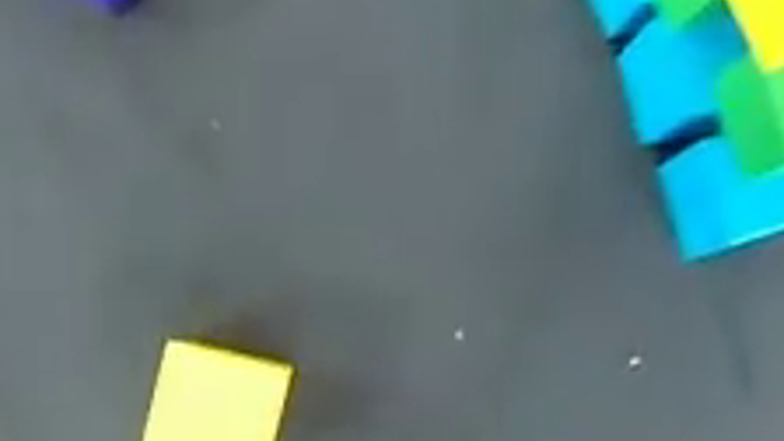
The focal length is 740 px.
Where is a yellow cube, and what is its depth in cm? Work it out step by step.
Position in the image: (215, 411)
Edge pixels: (155, 398), (277, 429)
Apparent size = √((277 - 155)² + (429 - 398)²) = 126 px
Real size ≈ 2.9 cm
Depth = focal length · real size / apparent size = 740 · 2.9 / 126 = 17.0 cm
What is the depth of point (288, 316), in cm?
20.1
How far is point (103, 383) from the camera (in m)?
0.200
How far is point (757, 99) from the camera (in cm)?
15.6
